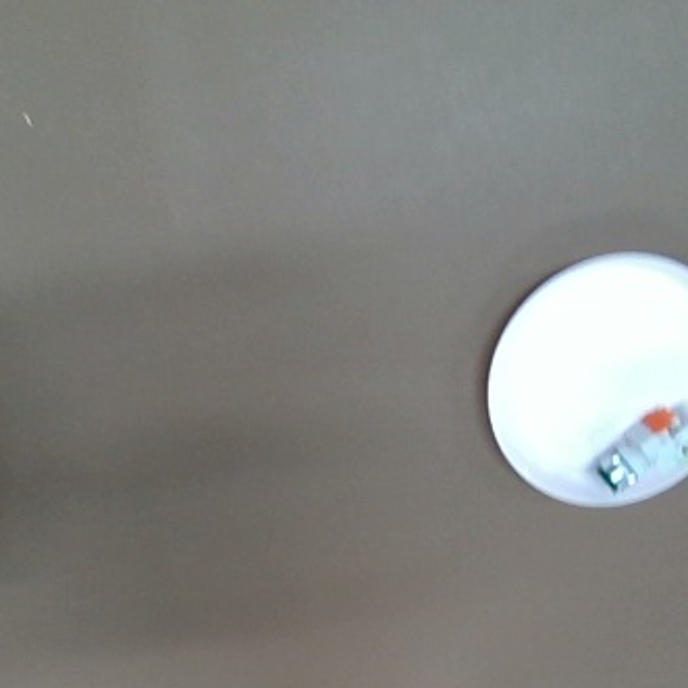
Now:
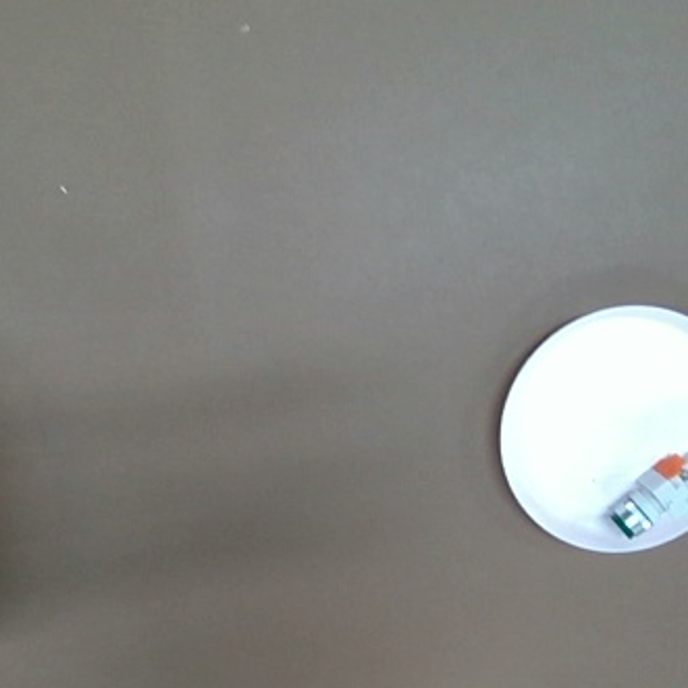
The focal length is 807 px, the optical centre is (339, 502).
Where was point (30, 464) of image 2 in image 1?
[2, 411]
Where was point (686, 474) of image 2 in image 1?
[674, 429]
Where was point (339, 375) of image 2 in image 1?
[324, 321]
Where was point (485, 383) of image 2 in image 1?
[475, 329]
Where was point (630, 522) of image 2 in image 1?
[616, 476]
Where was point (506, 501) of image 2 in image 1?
[491, 453]
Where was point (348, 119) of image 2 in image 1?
[335, 45]
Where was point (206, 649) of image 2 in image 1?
[189, 596]
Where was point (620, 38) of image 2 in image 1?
out of view
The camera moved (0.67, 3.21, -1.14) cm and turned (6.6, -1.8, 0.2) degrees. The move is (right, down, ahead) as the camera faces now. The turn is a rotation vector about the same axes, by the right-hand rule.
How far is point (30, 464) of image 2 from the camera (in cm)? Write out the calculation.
Same point in image 1: (2, 411)
Lens distortion: small
With the camera's turn undone = (2, 411) rotated by (-6.6, 1.8, -0.2) degrees = (33, 506)
Shift in y = 506 - 464 = 42 px
Pixels from centre = 506 - 502 = 4 px
Depth = (focal length * move down - pixels from centre * move ahead) / shift = (807 * 3.21 - 4 * (-1.14)) / 42 = (2590.47 - (-4.56)) / 42 = 2595.03 / 42 = 61.8 cm
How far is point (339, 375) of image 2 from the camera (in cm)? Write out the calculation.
Same point in image 1: (324, 321)
Lens distortion: small
With the camera's turn undone = (324, 321) rotated by (-6.6, 1.8, -0.2) degrees = (349, 417)
Shift in y = 417 - 375 = 42 px
Pixels from centre = 417 - 502 = -85 px
Depth = (focal length * move down - pixels from centre * move ahead) / shift = (807 * 3.21 - (-85) * (-1.14)) / 42 = (2590.47 - 96.9) / 42 = 2493.57 / 42 = 59.4 cm
